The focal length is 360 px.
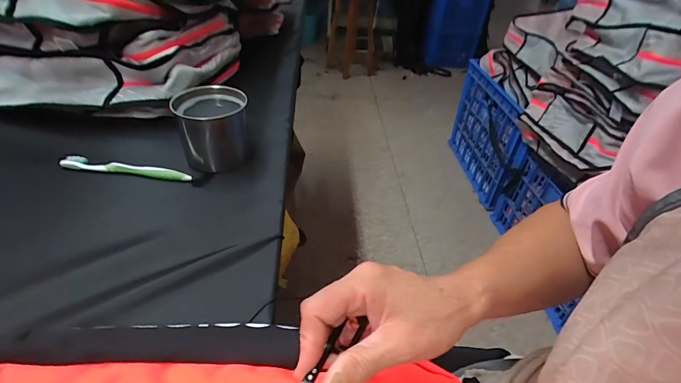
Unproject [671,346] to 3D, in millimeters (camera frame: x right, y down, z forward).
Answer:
(131, 61, 141)

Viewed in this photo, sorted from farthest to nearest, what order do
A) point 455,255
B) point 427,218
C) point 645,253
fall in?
point 427,218
point 455,255
point 645,253

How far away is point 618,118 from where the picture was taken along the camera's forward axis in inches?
38.30

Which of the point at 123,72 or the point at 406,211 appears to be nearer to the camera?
the point at 123,72

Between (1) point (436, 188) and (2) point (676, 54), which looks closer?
(2) point (676, 54)

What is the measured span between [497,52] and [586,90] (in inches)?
28.42

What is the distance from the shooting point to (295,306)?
1.230 metres

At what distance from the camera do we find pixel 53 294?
0.351 m

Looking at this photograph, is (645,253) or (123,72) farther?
(123,72)

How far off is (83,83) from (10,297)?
39.0 cm

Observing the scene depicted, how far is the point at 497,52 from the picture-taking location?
176.4 cm

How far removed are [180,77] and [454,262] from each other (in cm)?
119.8

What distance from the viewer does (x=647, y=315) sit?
150 millimetres

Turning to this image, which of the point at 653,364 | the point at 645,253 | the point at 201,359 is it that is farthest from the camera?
the point at 201,359

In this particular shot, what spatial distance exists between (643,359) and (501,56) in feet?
6.266

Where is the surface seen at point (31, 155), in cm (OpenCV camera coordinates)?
(-45.3, -5.3, 52.2)

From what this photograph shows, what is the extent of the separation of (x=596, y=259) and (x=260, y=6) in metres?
0.995

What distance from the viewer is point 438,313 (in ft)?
0.760

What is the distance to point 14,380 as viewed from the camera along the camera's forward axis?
0.259 m

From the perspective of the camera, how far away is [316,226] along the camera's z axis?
148.2cm

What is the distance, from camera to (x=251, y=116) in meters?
0.638

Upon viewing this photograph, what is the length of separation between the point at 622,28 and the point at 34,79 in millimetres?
1392

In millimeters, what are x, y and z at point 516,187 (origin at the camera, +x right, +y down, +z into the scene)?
(697, -16, 1415)
